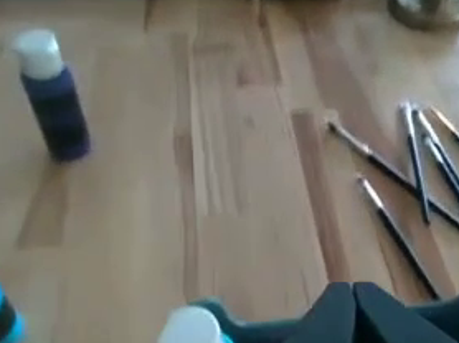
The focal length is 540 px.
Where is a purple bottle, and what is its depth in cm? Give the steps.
Position in the image: (47, 79)
Opposite edges: (28, 32), (78, 157)
Span in the image = √((78 - 28)² + (157 - 32)²) = 135 px
Real span ≈ 10.1 cm
Distance from the camera = focal length × real span / span in the image = 540 × 10.1 / 135 = 40.4 cm
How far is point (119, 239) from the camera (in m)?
0.38
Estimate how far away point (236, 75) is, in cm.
51.5
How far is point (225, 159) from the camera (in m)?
0.44
